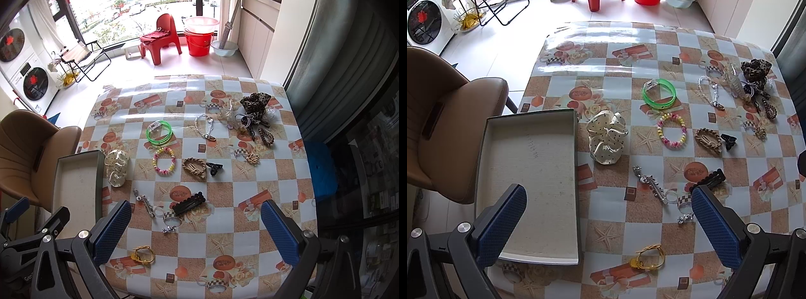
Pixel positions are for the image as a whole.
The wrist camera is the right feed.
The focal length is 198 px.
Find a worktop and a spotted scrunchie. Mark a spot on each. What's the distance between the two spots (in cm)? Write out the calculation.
Worktop: at (637, 44), depth: about 49.7 cm
Spotted scrunchie: at (607, 135), depth: about 35.6 cm
Gap across the image: about 25.3 cm
Depth gap = 49.7 - 35.6 = 14.1 cm
Total distance = sqrt(gap across the image^2 + depth gap^2) = sqrt(25.3^2 + 14.1^2) = 29.0 cm
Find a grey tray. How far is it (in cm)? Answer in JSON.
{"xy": [529, 182], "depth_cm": 35.2}
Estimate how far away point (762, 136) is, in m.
0.371
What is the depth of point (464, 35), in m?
1.595
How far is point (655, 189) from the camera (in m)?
0.338
